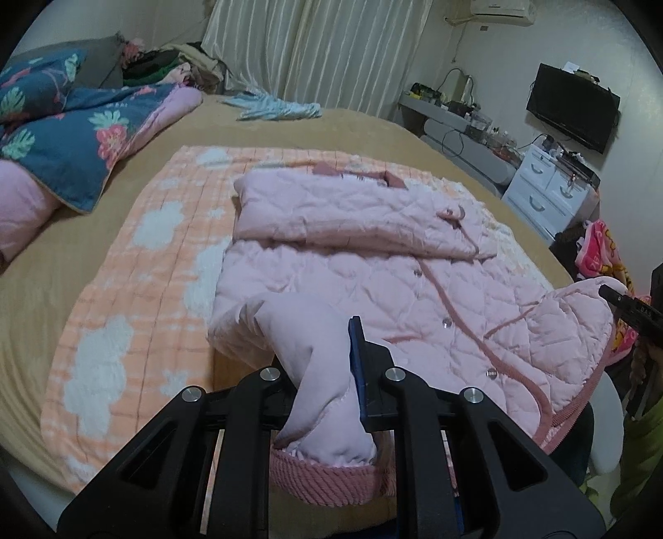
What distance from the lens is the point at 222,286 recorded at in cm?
27.0

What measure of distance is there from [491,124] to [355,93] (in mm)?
1507

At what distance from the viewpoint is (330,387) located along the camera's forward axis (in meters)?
0.074

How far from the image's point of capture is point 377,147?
0.968m

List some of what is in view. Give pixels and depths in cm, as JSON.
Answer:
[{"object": "bed", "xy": [124, 174], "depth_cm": 47.3}, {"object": "pink jacket", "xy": [352, 265], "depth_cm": 35.6}]

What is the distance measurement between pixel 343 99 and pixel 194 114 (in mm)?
2036

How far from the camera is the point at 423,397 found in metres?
0.068

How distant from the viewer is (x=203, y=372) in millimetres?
218

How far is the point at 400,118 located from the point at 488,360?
3.213m

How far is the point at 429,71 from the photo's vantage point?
2.315 meters

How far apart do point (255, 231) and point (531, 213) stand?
1.740 m

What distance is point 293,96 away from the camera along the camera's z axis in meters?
2.315

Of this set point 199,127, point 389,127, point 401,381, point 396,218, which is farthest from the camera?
point 389,127

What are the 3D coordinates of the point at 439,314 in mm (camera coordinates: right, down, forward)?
(146, 68, 318)

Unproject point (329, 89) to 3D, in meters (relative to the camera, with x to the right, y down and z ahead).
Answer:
(-0.016, -1.912, 2.326)

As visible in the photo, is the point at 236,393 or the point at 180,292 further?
the point at 180,292

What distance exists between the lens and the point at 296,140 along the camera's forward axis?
0.823 m

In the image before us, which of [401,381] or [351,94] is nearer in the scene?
[401,381]
